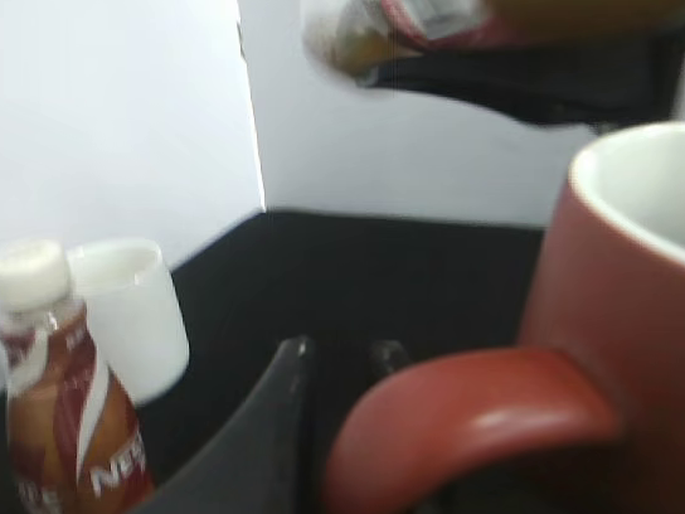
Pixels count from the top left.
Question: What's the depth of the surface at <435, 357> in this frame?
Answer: Depth: 44.9 centimeters.

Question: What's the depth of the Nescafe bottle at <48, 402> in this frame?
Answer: Depth: 26.6 centimeters.

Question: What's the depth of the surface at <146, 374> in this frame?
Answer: Depth: 42.0 centimeters.

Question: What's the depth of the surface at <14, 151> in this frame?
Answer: Depth: 44.6 centimeters.

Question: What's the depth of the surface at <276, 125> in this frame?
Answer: Depth: 73.2 centimeters.

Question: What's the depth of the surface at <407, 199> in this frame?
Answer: Depth: 69.5 centimeters.

